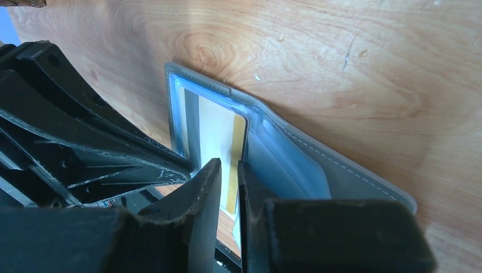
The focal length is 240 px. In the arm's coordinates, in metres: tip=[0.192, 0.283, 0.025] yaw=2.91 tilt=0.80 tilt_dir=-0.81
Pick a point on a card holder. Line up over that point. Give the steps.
Card holder: at (303, 170)
Where the gripper would land: (231, 162)
Error right in the picture ≈ 0.050 m
Error up in the picture ≈ 0.020 m (measured in the arm's xy plane; from this camera angle, the point appears below the landing spot)
Picture right, in the arm's axes = (cos(yaw), sin(yaw)) = (cos(2.91), sin(2.91)) = (-0.973, 0.230)
Picture up, in the arm's axes = (-sin(yaw), cos(yaw)) = (-0.230, -0.973)
Move = error right × picture right + error up × picture up = 0.050 × (-0.973, 0.230) + 0.020 × (-0.230, -0.973) = (-0.053, -0.008) m
Goal = tip + move = (0.192, 0.283) + (-0.053, -0.008) = (0.139, 0.275) m
Length of the move = √((-0.053)² + (-0.008)²) = 0.054 m
Lined up to begin with (within 0.02 m)? 0.054 ≥ 0.02, so no
